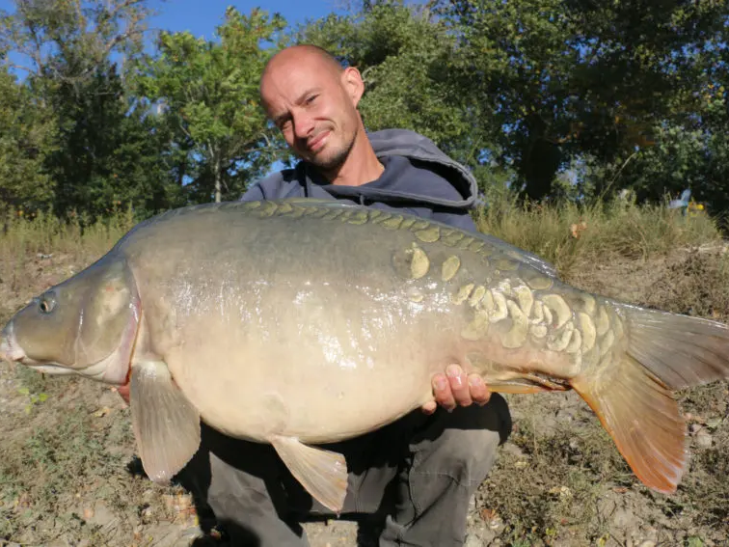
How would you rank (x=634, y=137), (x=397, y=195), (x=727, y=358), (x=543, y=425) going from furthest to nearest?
(x=634, y=137)
(x=543, y=425)
(x=397, y=195)
(x=727, y=358)

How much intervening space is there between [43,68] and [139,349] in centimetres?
1554

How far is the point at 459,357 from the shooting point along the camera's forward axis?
1.42 meters

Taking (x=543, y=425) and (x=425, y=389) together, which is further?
(x=543, y=425)

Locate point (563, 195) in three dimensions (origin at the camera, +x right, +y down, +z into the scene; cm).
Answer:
(352, -138, 1022)

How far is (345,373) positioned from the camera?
1355 millimetres

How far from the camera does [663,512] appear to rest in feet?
6.94

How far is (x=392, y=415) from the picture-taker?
1.42 metres

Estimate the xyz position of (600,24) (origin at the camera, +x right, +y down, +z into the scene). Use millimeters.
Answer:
(3329, -3513, 8152)

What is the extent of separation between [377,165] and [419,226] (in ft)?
2.87

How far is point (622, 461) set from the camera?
7.72ft

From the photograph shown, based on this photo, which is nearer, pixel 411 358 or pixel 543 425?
pixel 411 358

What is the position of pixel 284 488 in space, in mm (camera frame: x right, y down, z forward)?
(-279, 755, 2036)

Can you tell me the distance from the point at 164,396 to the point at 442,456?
81 cm

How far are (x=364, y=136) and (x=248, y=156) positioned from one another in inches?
577

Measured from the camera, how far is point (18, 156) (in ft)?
40.4

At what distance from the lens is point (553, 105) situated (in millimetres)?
9591

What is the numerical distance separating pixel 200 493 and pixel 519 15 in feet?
28.9

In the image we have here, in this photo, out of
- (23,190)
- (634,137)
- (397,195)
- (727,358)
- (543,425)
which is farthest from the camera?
(23,190)

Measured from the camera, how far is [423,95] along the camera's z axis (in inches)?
522

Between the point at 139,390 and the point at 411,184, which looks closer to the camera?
the point at 139,390

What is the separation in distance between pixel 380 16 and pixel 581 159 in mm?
9294

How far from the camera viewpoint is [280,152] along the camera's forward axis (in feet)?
52.3
